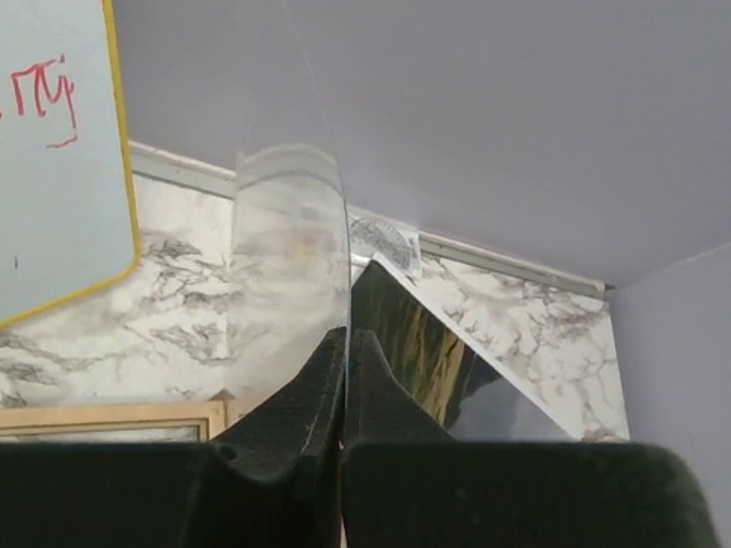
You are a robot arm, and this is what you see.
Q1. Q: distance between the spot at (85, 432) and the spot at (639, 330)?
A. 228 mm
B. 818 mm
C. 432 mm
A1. B

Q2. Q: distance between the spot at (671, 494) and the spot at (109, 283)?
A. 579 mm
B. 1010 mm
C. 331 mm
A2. A

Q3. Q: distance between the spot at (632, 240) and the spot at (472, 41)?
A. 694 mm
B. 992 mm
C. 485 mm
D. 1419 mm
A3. C

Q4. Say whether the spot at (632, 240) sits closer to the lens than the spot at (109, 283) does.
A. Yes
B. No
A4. B

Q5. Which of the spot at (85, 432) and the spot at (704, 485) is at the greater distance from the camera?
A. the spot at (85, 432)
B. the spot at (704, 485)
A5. B

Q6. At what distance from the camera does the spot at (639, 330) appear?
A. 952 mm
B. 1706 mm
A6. A

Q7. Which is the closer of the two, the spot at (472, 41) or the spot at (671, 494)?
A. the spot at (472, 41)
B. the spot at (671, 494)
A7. B

